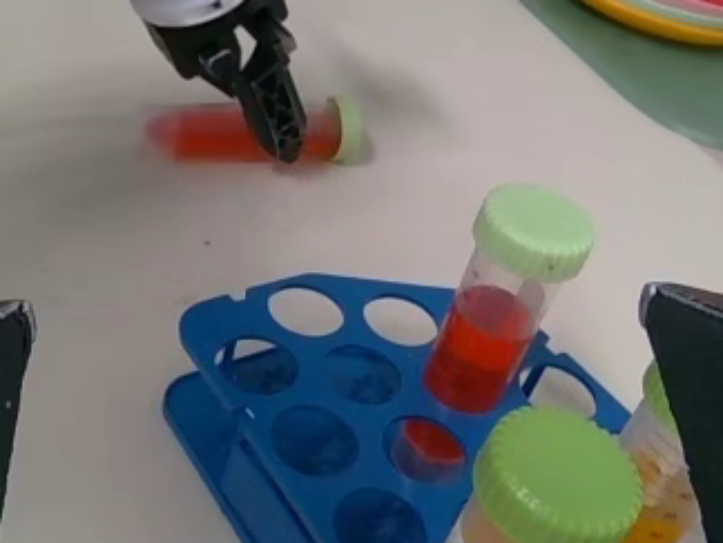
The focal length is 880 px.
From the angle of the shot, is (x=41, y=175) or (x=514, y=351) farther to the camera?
(x=41, y=175)

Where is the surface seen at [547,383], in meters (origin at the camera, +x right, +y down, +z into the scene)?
(0.071, 0.043, 0.348)

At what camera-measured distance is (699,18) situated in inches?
28.32

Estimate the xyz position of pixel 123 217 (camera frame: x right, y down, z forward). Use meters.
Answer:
(-0.109, -0.025, 0.399)

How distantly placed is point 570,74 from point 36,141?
39.1cm

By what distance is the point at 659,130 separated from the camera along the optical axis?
1.999ft

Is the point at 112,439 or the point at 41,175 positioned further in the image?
the point at 41,175

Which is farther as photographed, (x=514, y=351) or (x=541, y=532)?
(x=514, y=351)

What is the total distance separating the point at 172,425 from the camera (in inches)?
12.46

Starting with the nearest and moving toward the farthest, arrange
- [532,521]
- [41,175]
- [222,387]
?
[532,521] < [222,387] < [41,175]

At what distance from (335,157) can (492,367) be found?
8.07 inches

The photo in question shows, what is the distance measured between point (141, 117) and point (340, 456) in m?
0.26

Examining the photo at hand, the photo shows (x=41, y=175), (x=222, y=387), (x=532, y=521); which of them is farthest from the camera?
(x=41, y=175)

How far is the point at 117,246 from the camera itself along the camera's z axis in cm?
38.3

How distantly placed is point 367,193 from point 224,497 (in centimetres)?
21.0

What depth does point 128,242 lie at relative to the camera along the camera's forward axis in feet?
1.27

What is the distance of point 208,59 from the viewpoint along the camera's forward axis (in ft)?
1.32

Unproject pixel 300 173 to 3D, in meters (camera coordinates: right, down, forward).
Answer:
(-0.032, -0.052, 0.463)

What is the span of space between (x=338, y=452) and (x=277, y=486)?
0.077 feet

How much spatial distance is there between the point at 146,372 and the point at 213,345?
5.0 cm

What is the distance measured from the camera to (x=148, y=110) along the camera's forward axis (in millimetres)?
473

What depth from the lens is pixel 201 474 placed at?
1.000ft

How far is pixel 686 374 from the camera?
0.316ft
